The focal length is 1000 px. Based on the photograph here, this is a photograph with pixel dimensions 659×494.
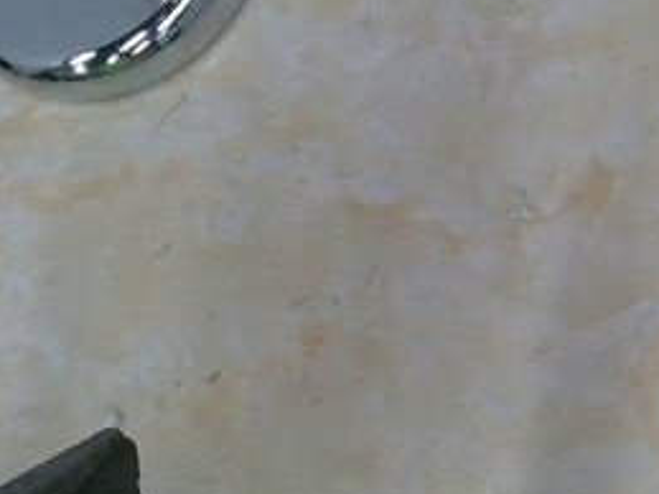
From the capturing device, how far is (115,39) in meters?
0.398

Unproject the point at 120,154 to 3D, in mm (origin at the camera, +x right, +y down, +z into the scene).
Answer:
(-81, -36, 408)

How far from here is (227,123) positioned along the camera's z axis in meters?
0.396

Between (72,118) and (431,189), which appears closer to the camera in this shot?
(431,189)

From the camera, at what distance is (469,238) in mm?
354

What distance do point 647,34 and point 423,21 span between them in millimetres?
83

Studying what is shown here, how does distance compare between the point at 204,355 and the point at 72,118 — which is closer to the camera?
the point at 204,355

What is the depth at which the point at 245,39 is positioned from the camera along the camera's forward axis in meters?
0.401

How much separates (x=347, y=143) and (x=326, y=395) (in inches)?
3.70

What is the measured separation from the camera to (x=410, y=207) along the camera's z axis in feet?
1.193

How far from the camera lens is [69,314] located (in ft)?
1.312

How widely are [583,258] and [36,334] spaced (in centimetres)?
21.3

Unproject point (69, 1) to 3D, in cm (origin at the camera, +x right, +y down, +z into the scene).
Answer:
(-9.9, -9.5, 40.8)

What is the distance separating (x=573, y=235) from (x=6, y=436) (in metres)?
0.230

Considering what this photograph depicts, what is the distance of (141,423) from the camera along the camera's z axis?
0.380 metres

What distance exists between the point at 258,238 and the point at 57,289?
0.085 metres

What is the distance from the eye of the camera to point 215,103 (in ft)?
1.311

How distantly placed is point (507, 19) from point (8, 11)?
0.198 m

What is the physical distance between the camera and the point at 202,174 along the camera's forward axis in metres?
0.394

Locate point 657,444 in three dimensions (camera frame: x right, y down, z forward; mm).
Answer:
(108, 65, 317)
